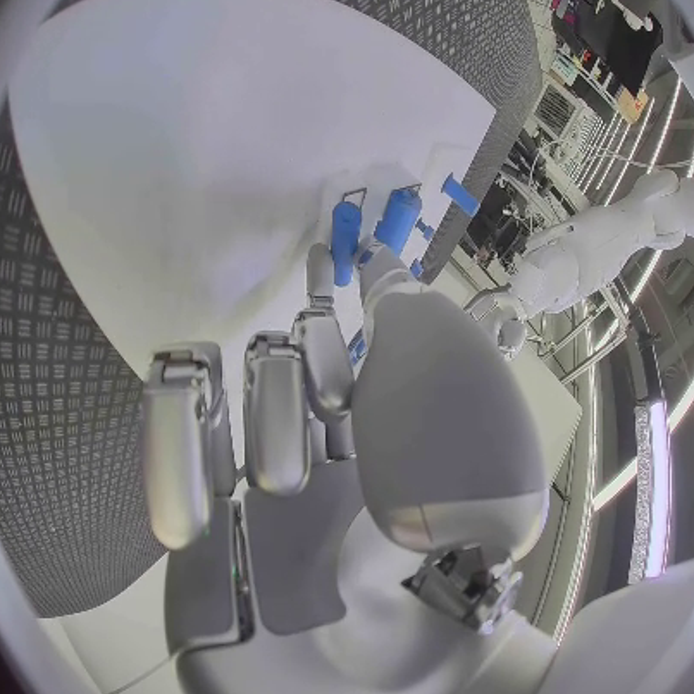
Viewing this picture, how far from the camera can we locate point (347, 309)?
25.0cm

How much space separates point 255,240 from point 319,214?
3.9 centimetres

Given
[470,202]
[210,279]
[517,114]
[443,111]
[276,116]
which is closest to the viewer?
[276,116]

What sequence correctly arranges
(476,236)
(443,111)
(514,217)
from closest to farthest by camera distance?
(443,111), (514,217), (476,236)

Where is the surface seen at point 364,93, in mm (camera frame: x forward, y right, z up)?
(82, 7, 94)

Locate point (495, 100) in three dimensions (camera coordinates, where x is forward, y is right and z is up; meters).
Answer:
(0.179, 0.179, 0.239)

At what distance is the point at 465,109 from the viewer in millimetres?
147

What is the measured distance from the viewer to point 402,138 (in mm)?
122

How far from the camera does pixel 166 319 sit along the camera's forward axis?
0.277ft

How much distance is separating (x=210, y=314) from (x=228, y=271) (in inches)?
0.84

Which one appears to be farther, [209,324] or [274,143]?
[209,324]

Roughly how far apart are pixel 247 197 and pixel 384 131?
0.085m

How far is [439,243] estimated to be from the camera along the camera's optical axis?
0.432 m

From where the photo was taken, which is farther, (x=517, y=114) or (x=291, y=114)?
(x=517, y=114)

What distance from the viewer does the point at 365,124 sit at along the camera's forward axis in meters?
0.096

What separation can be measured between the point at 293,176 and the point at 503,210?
1728mm

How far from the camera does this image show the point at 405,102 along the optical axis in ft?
0.332

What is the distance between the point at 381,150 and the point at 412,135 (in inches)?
1.30

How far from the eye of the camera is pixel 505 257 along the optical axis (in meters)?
1.460

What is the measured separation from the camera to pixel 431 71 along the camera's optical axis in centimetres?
9.4

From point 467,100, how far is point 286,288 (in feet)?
0.674

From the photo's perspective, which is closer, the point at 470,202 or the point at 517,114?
the point at 470,202

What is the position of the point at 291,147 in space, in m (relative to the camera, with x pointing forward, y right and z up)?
(0.079, -0.024, 0.065)
